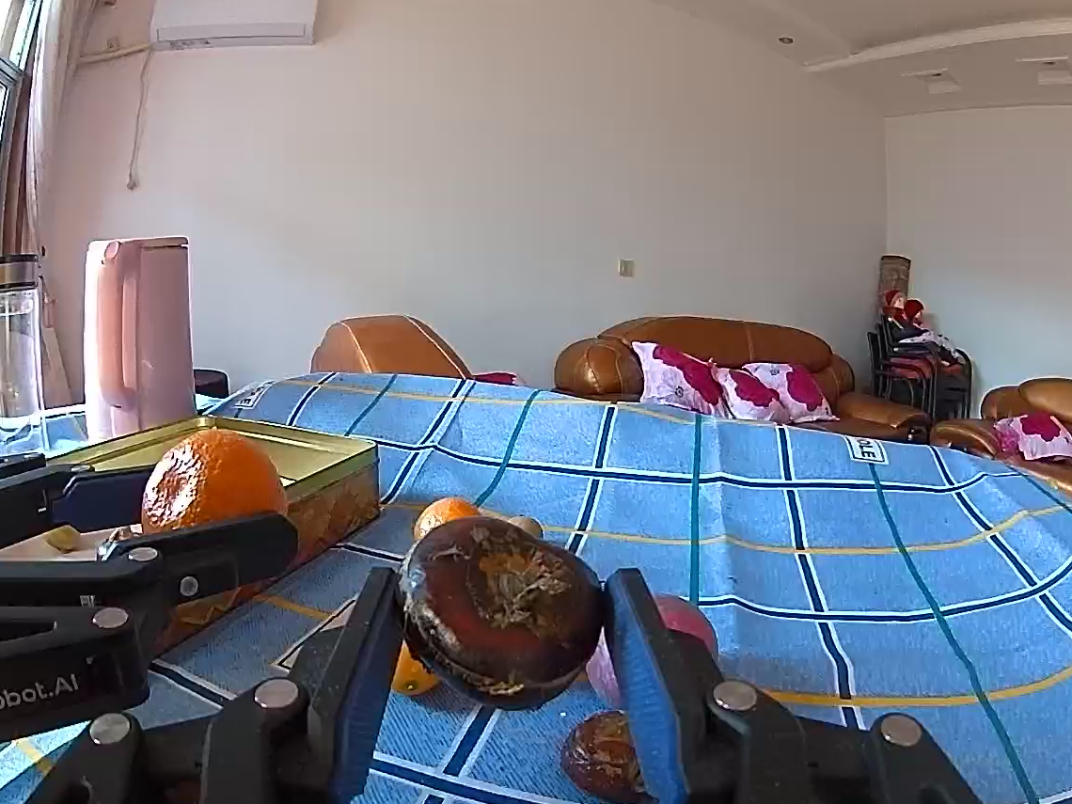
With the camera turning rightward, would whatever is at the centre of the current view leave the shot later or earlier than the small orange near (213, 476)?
Later
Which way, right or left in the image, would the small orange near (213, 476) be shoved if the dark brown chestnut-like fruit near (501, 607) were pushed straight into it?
Left
